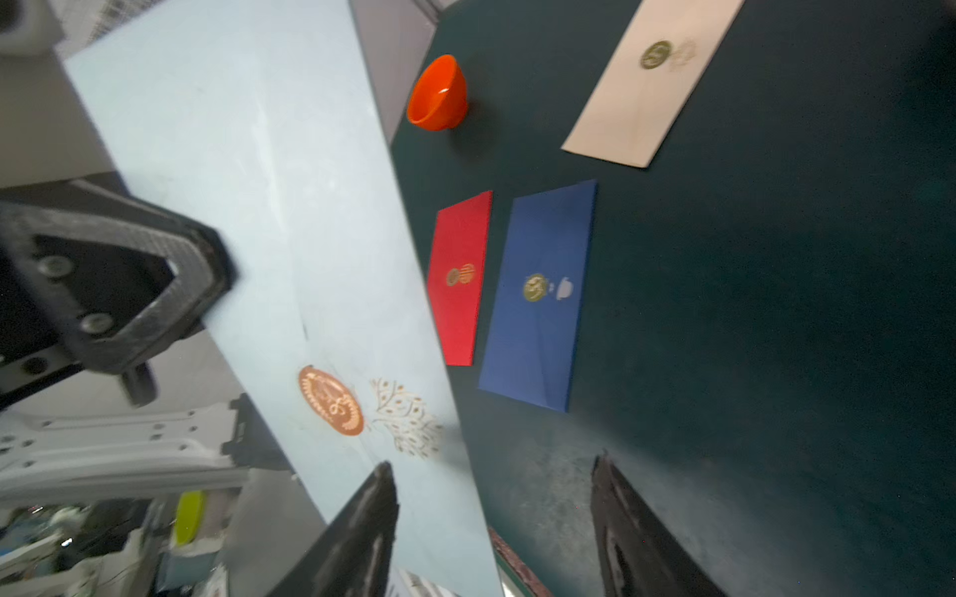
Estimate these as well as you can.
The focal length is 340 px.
For alignment with the copper round seal, the direction of travel is left.
The gripper's remaining advance to be level with the copper round seal is four centimetres.
